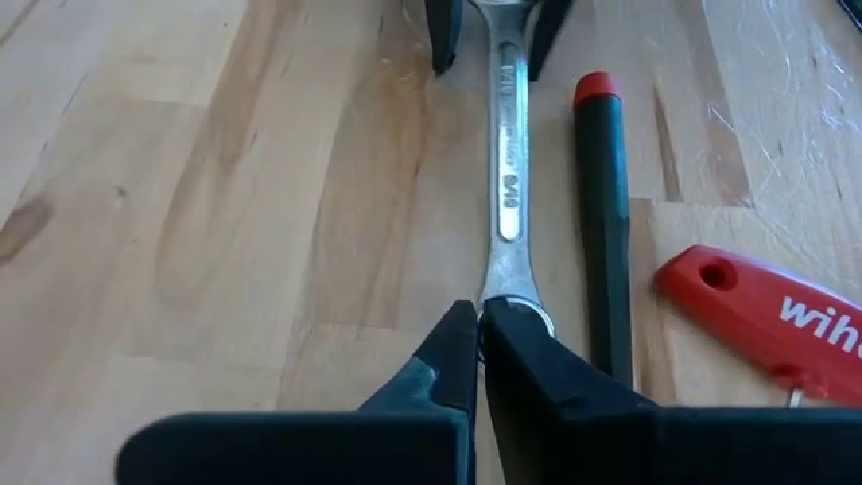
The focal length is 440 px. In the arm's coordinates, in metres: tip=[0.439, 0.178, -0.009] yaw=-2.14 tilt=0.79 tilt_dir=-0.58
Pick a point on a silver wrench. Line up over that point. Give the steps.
Silver wrench: at (505, 175)
Where the gripper would land: (479, 322)
Error right in the image: about 0.008 m
Error up in the image: about 0.041 m
Image right, in the arm's axes = (cos(yaw), sin(yaw)) = (cos(-2.14), sin(-2.14)) = (-0.539, -0.842)
Image up, in the arm's axes = (-sin(yaw), cos(yaw)) = (0.842, -0.539)
Move = error right * image right + error up * image up = 0.008 * (-0.539, -0.842) + 0.041 * (0.842, -0.539) = (0.030, -0.029) m
New position = tip + move = (0.439, 0.178) + (0.030, -0.029) = (0.469, 0.149) m
Distance to move = sqrt(0.030^2 + (-0.029)^2) = 0.042 m
Already lined up (within 0.02 m)? 0.042 >= 0.02, so no
